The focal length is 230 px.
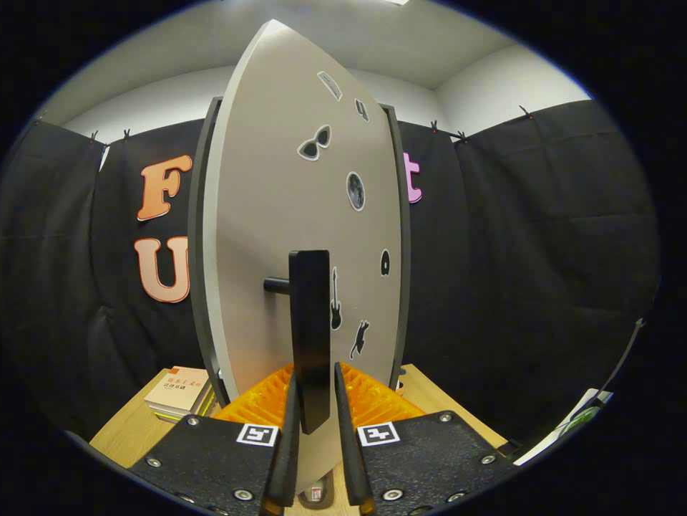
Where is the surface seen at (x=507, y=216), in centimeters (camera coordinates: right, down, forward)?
(75.4, -22.5, 86.7)

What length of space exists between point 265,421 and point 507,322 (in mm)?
1173

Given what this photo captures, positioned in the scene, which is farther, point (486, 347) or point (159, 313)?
point (486, 347)

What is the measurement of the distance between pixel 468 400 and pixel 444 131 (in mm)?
1652

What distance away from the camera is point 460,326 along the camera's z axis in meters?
0.974

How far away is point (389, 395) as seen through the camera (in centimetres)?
9.0

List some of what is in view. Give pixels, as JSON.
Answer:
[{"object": "wooden table", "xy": [129, 430]}]

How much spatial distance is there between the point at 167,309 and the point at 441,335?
114.9 cm

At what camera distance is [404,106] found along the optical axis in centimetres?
98.2

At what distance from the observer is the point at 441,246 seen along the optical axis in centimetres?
94.6

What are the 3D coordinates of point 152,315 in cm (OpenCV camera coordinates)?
(-71.6, 24.6, 64.2)

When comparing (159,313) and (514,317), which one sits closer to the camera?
(159,313)

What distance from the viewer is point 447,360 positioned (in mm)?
970

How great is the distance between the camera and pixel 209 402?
468 millimetres

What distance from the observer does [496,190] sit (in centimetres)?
89.3

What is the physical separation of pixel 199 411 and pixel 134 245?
2.321ft

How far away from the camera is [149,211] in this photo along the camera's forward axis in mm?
632

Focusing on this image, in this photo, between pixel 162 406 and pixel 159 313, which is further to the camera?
pixel 159 313
